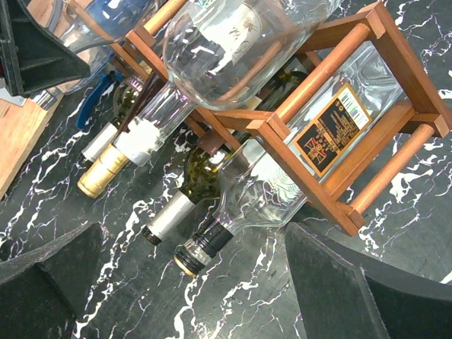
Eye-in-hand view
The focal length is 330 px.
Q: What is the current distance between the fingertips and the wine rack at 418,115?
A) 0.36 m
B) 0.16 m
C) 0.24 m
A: C)
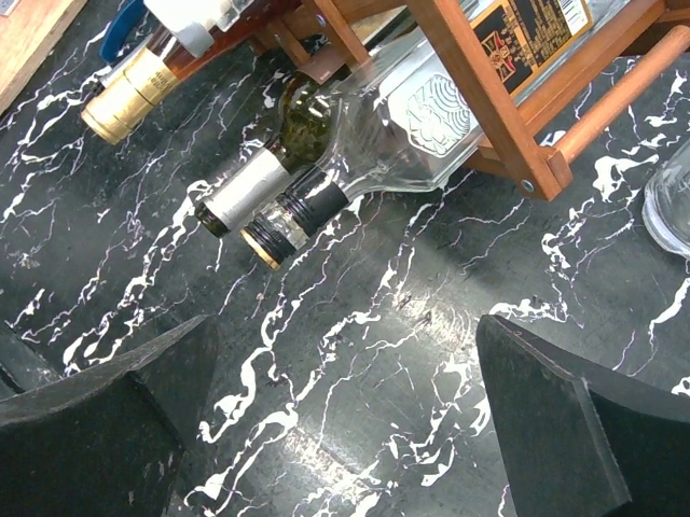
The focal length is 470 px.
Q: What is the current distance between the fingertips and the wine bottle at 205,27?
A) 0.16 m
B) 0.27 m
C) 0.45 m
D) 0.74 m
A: A)
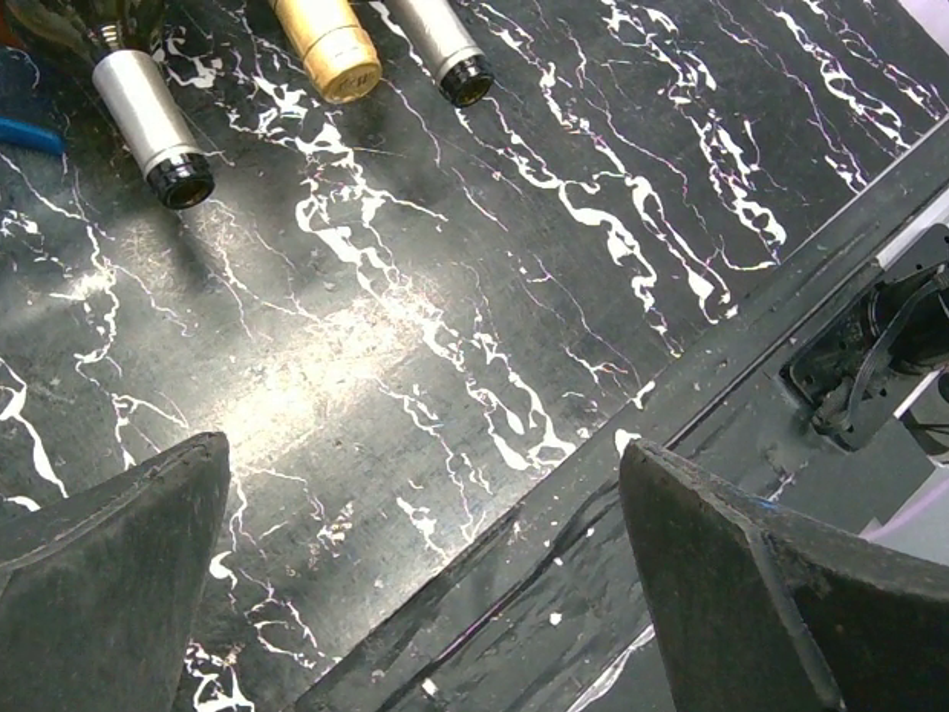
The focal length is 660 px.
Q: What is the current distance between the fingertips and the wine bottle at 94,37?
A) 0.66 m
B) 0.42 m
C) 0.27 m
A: C)
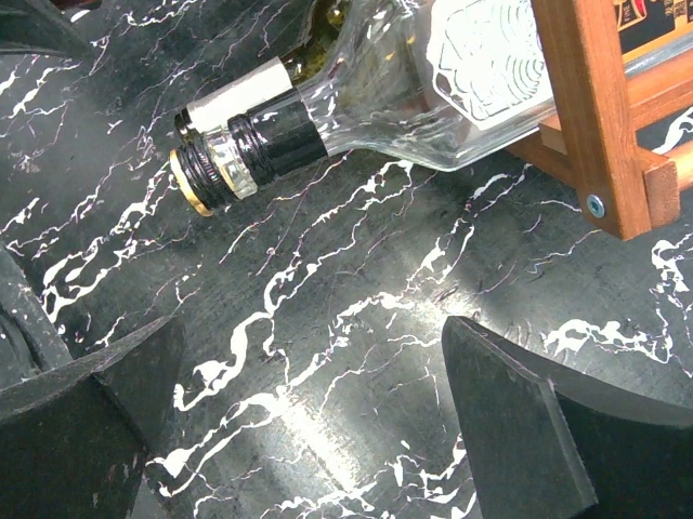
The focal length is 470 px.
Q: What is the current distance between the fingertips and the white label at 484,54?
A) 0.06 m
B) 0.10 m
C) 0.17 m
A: B)
